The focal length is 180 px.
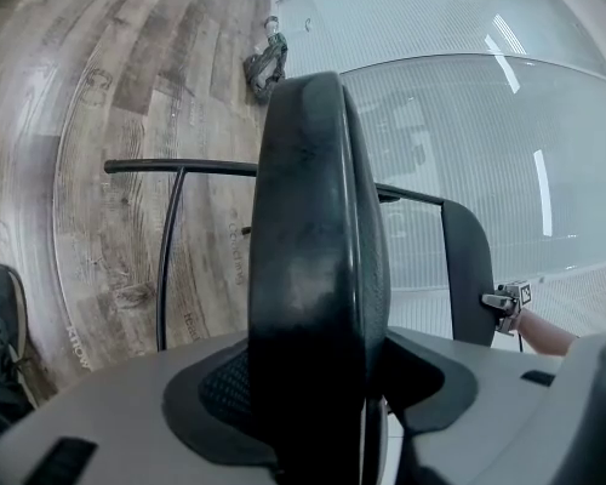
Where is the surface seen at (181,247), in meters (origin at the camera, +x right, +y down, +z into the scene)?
(-0.323, 0.014, 0.445)

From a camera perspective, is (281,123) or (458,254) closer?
(281,123)

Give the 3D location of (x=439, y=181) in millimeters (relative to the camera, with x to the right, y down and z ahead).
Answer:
(573, -264, 627)

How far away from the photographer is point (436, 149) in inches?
24.15

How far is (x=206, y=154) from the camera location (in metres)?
0.532

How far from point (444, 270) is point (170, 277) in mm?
971

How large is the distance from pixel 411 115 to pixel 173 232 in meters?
1.006

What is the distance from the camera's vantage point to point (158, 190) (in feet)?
1.292

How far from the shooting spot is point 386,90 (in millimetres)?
668

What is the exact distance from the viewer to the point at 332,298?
0.269 ft

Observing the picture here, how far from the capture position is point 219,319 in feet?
1.710

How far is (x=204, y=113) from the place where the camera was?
51.3 centimetres

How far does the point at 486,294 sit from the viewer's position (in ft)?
1.130

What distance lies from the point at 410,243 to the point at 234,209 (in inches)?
28.39

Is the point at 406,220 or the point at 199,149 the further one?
the point at 406,220

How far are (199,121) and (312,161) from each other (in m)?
0.635

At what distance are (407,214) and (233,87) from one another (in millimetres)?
933

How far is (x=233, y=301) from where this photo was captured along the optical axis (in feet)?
1.902

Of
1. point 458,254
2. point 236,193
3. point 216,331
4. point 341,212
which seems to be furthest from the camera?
point 236,193

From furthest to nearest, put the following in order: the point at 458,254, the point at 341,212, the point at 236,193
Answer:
the point at 236,193 → the point at 458,254 → the point at 341,212

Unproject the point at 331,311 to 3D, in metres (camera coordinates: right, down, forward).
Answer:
(0.013, 0.032, 0.081)

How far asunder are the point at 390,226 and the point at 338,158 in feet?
2.432
